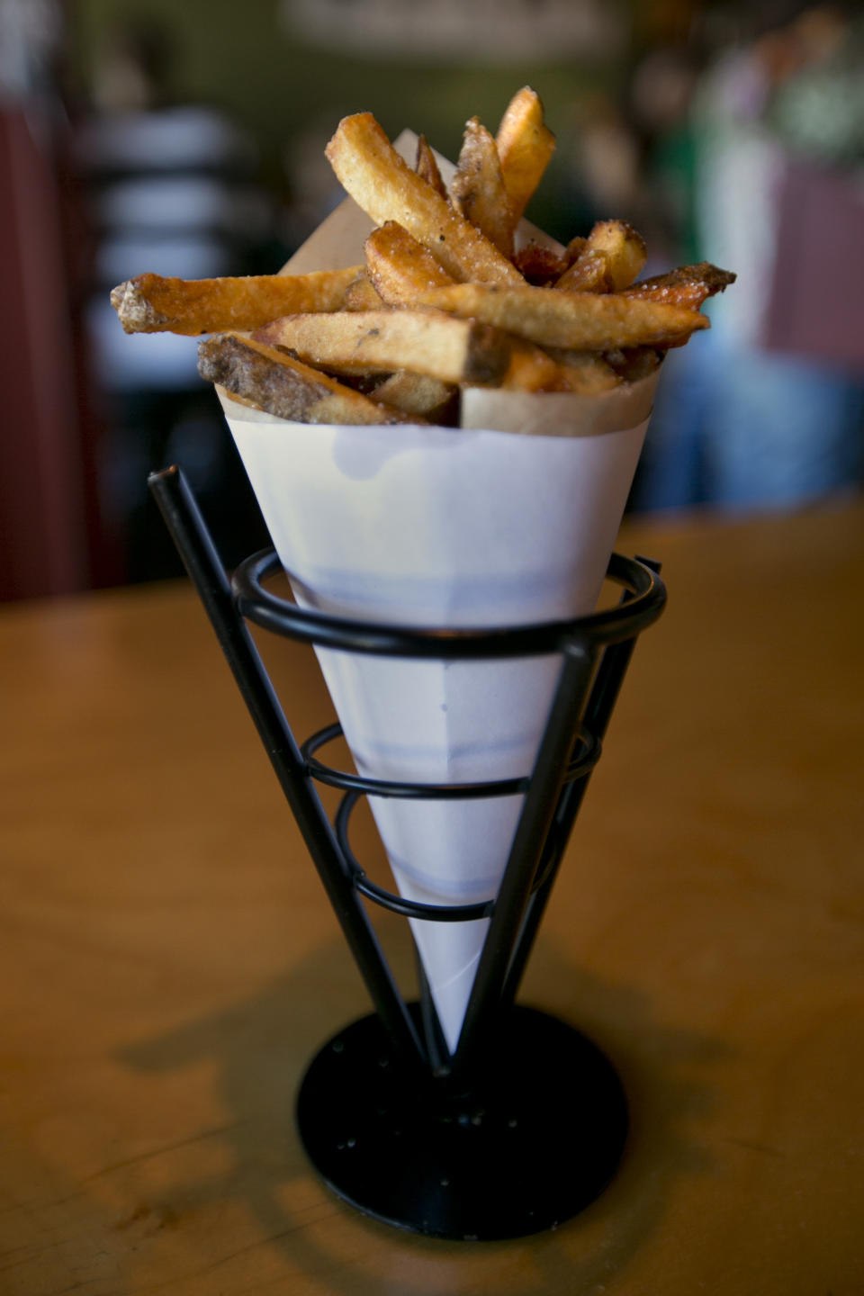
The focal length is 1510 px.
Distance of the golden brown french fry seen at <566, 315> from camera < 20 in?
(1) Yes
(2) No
(1)
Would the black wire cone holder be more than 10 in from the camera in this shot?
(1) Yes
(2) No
(1)
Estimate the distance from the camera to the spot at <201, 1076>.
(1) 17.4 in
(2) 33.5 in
(1)
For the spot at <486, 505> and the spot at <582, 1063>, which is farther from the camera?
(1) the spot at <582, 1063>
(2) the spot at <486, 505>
(1)
